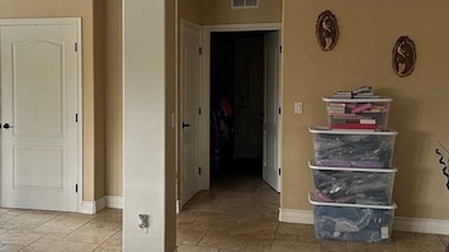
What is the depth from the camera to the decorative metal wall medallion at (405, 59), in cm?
510.9
